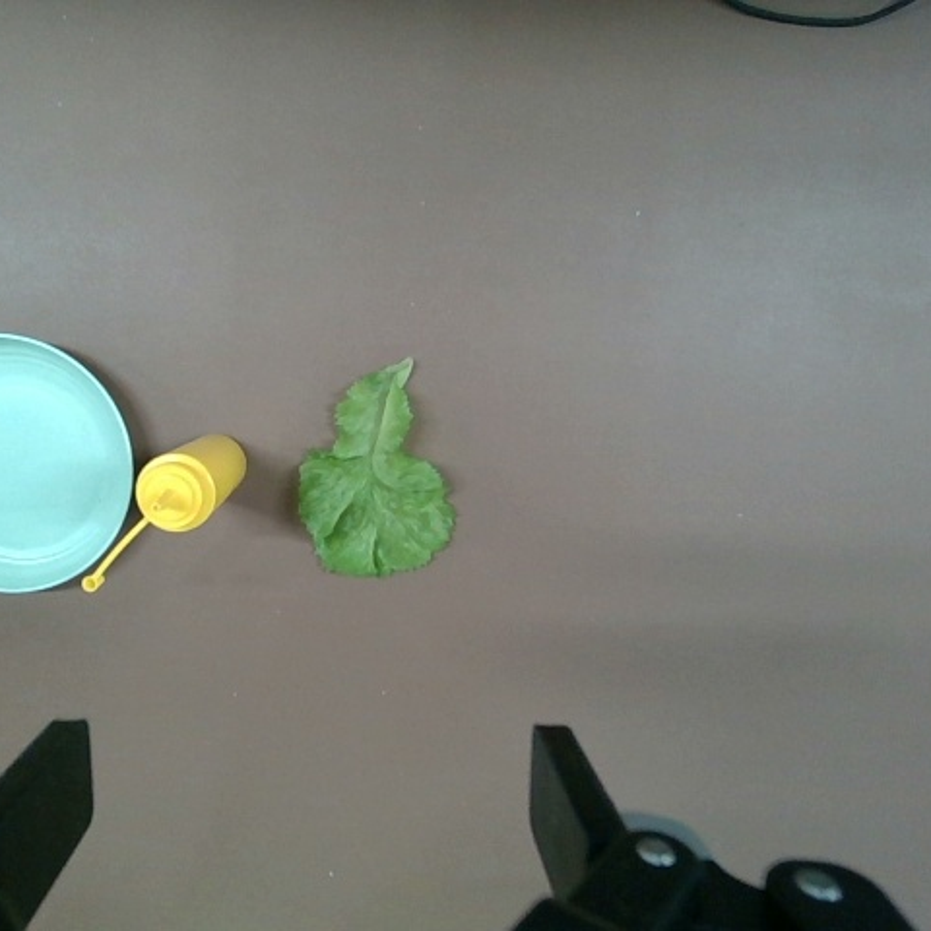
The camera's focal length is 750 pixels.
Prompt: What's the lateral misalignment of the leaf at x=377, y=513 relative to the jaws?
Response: 22 millimetres right

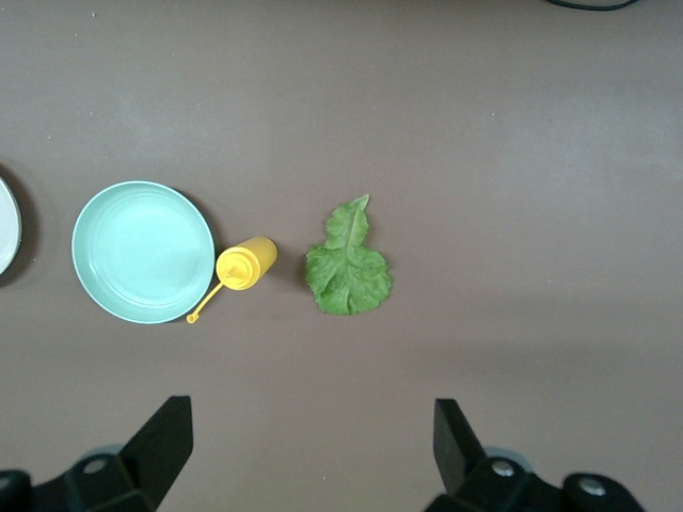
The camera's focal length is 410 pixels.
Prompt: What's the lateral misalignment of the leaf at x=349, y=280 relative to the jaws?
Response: 22 millimetres right

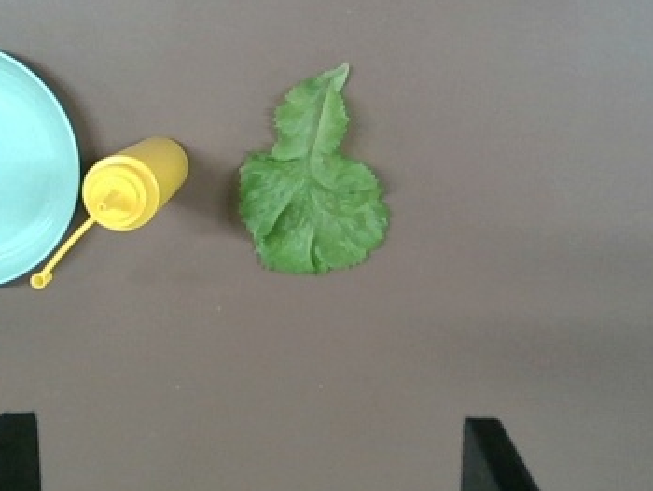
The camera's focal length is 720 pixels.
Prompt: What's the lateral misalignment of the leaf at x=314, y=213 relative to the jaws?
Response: 22 millimetres right

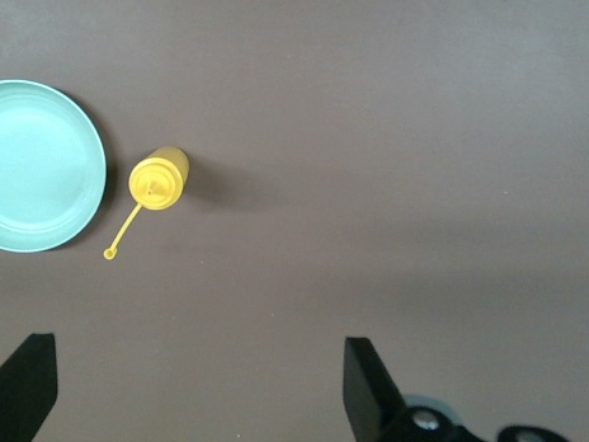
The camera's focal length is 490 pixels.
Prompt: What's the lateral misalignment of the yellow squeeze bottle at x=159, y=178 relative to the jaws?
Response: 54 millimetres left

